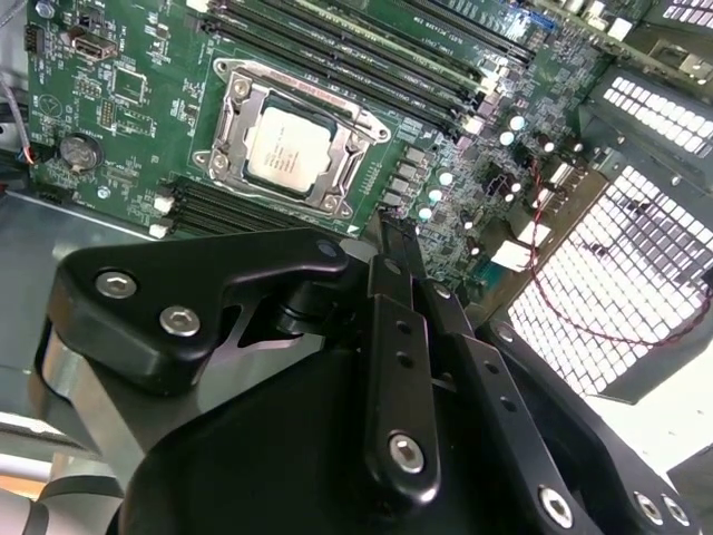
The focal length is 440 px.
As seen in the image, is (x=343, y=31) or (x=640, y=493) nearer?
(x=640, y=493)

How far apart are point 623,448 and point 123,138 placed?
10.94 inches

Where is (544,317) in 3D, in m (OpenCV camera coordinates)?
(0.108, 0.030, 0.252)

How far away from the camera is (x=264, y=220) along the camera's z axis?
11.30 inches

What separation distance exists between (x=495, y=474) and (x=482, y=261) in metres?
0.249

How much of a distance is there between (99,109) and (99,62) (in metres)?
0.026

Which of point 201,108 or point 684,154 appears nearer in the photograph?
point 684,154

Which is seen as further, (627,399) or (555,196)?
(555,196)

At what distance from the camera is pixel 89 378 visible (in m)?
0.071

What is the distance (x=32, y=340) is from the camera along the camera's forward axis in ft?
0.674

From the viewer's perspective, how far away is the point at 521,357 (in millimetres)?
111

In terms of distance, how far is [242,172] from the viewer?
0.263 m

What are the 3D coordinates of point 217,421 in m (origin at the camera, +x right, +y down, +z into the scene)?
(-0.020, 0.023, 0.065)

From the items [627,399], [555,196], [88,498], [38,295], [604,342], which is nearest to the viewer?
[627,399]

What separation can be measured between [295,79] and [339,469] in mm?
216

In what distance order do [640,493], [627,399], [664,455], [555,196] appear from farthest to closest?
[664,455] > [555,196] > [627,399] > [640,493]

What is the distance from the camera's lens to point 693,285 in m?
0.171

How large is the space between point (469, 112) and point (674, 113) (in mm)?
91

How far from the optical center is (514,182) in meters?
0.263

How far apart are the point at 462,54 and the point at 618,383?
0.176m

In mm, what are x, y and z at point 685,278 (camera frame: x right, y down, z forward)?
(133, 5, 176)

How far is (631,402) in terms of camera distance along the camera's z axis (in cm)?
16.6

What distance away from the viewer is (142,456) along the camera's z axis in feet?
0.207
